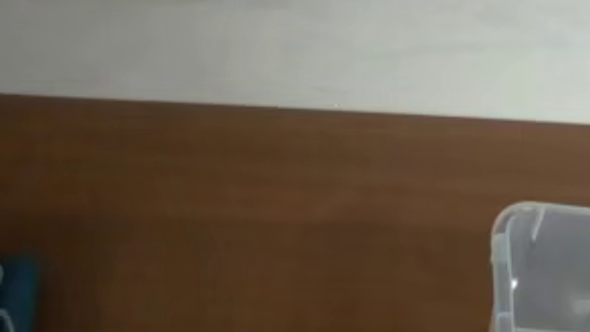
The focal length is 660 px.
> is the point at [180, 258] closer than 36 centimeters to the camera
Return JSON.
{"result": false}
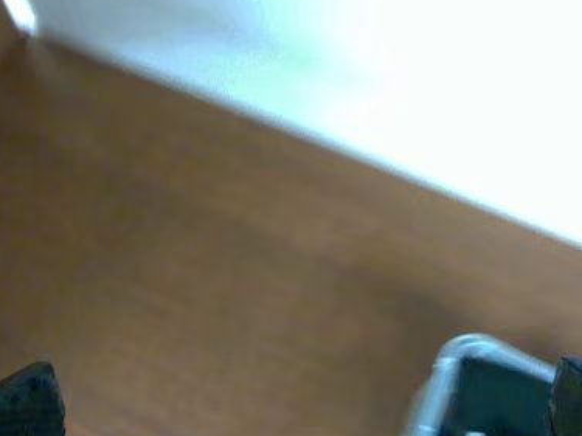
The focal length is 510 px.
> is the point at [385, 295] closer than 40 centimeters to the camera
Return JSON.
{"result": false}
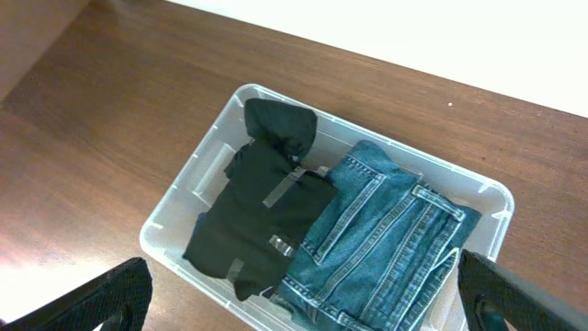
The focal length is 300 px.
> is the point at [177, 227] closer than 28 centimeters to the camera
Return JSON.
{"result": false}
